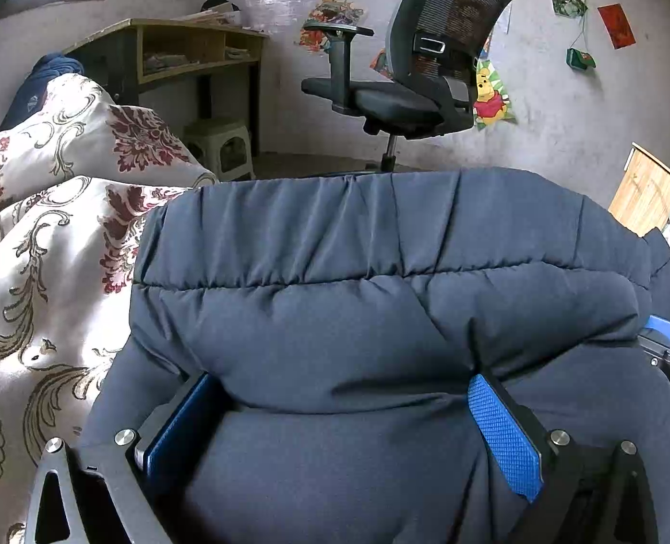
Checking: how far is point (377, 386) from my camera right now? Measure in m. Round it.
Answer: That's 0.10 m.
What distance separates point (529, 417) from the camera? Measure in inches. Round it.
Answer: I'd say 3 in.
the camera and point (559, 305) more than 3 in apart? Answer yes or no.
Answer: yes
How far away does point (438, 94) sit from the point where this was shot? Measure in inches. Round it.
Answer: Close to 25 in.
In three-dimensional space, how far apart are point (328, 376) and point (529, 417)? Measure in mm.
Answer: Roughly 71 mm in a straight line.
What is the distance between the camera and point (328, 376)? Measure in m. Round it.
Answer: Roughly 0.10 m.
